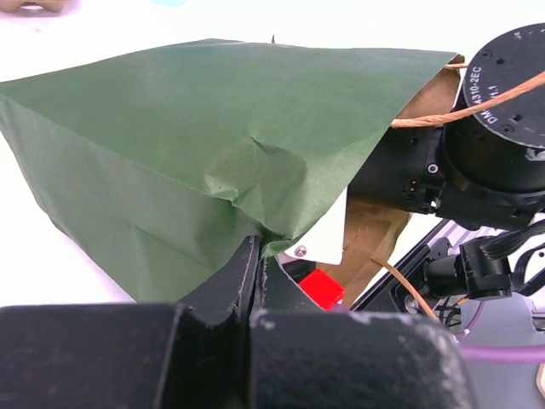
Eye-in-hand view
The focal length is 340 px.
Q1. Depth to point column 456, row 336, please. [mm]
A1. About 547 millimetres.

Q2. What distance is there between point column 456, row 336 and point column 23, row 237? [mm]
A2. Around 611 millimetres, point to point.

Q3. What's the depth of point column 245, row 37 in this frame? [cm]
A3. The camera is 50.6 centimetres from point column 245, row 37.

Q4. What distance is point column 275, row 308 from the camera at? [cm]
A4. 7.6 centimetres.

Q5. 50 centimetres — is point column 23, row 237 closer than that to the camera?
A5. Yes.

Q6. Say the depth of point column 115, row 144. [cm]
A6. Looks like 17.2 centimetres.

